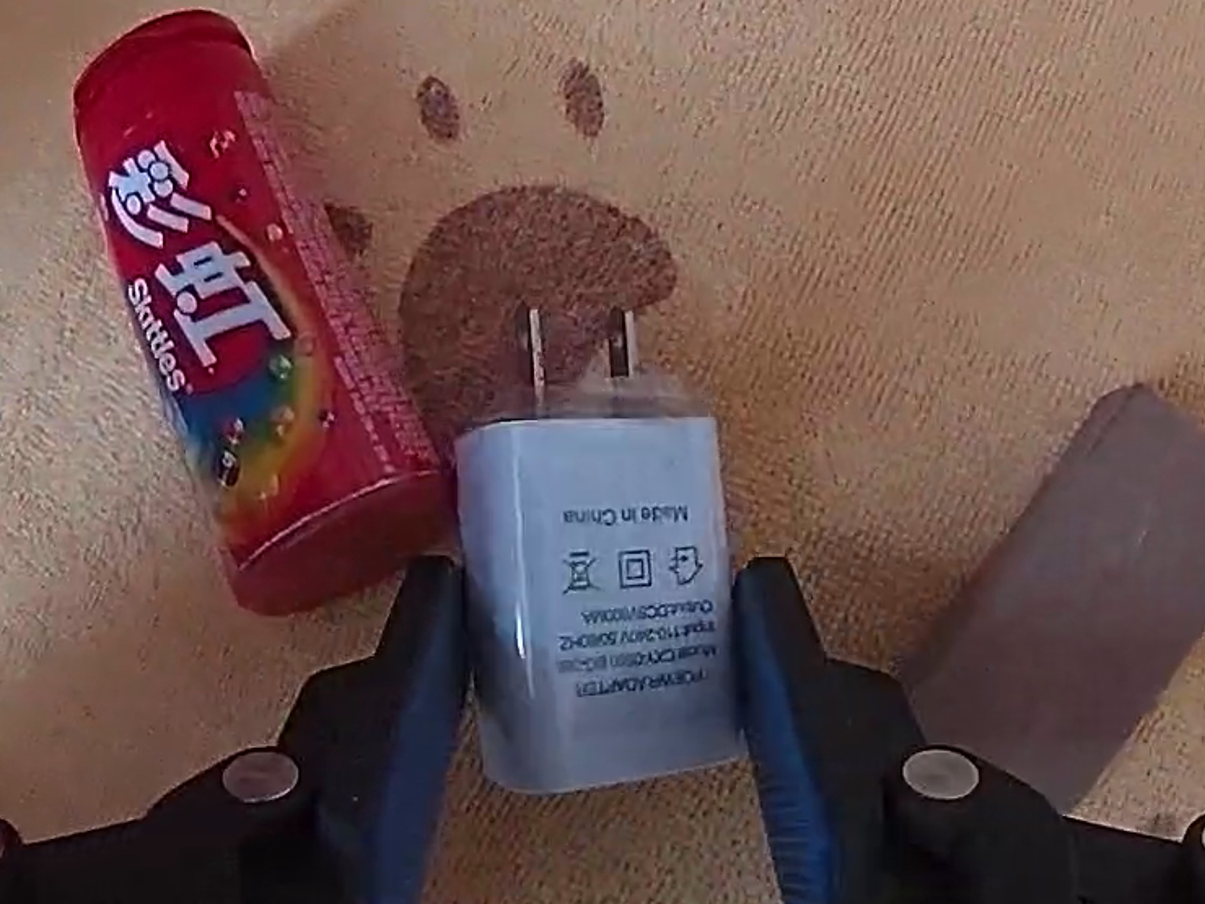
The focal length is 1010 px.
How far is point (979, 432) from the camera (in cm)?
13.0
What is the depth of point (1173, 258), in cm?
13.1
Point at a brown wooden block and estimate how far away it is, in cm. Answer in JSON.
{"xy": [1095, 593], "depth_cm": 10.9}
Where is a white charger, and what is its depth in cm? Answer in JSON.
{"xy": [588, 505], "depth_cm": 11.1}
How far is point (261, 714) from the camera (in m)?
0.14
